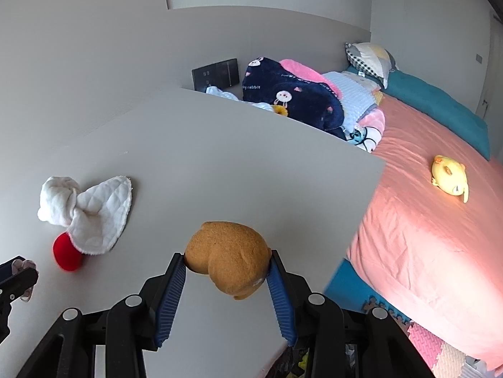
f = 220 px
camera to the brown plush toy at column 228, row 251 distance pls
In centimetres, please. 10.3 cm
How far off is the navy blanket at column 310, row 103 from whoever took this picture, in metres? 0.473 m
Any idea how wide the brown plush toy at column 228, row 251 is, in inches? 1.7 in
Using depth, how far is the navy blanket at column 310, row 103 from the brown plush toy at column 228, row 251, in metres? 0.500 m
